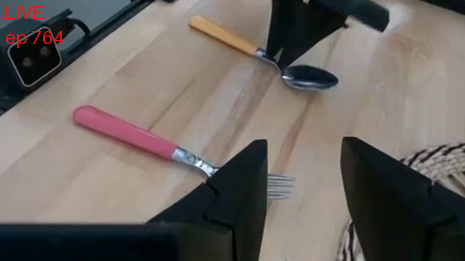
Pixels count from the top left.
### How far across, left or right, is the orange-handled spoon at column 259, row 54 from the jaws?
2.2 cm to the left

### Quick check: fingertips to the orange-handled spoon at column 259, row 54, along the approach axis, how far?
approximately 29.3 cm

